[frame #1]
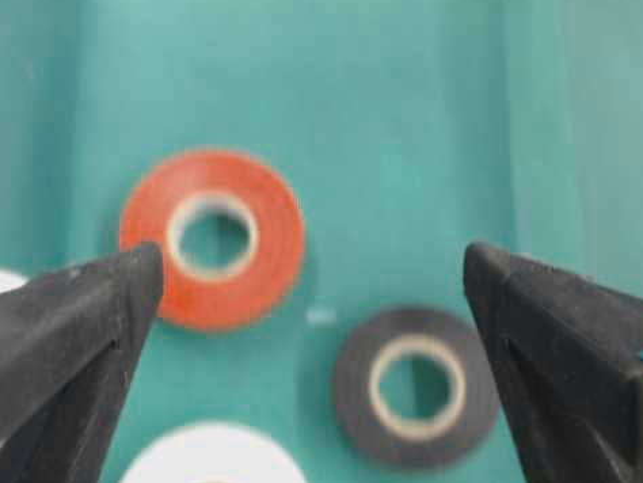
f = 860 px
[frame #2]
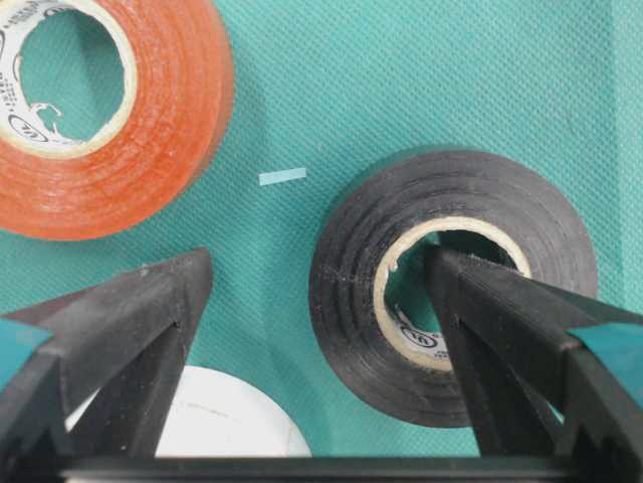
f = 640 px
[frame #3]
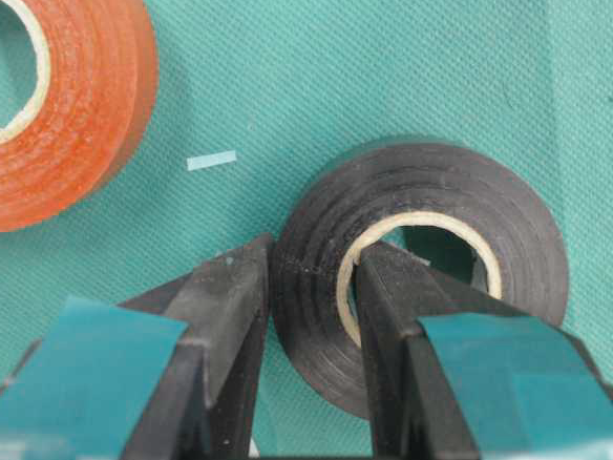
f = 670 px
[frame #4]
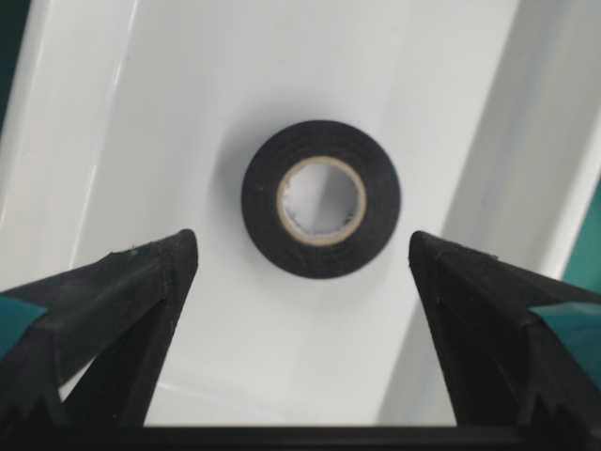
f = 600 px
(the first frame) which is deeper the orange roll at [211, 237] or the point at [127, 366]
It's the orange roll at [211, 237].
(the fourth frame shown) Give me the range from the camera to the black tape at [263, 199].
Approximately 244 millimeters.
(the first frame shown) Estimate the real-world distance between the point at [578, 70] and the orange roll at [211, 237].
Approximately 187 millimeters.
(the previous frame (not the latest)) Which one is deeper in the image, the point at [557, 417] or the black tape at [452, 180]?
The black tape at [452, 180] is deeper.
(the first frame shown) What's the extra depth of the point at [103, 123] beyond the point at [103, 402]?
Around 255 millimeters deeper.
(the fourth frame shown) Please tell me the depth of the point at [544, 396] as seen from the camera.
Roughly 90 millimeters from the viewpoint.
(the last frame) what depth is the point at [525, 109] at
That's 251 millimeters.
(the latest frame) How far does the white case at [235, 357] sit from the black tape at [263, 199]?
It comes to 79 millimeters.
